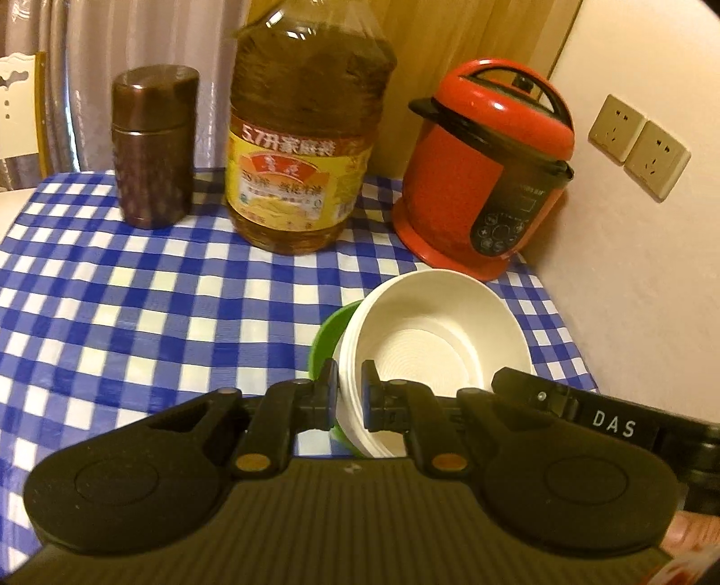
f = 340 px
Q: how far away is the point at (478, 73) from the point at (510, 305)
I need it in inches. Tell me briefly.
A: ~12.7 inches
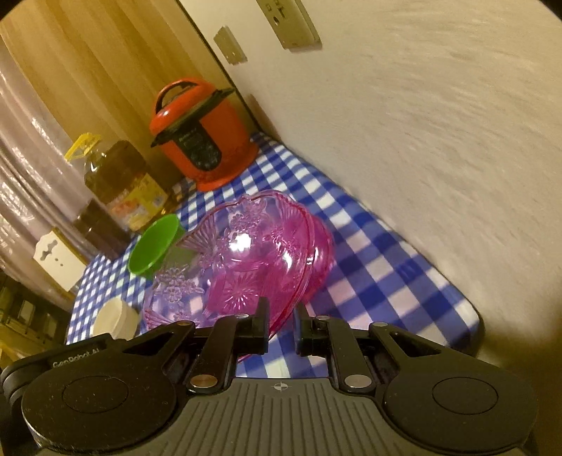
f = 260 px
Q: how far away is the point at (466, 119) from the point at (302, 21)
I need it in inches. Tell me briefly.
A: ~6.7 inches
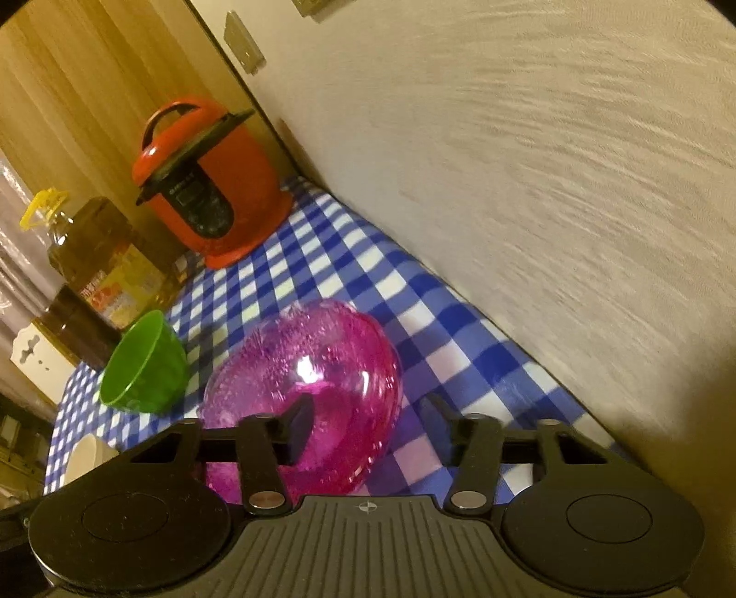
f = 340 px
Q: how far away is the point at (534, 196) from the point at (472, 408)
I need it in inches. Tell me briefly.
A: ~5.8 inches
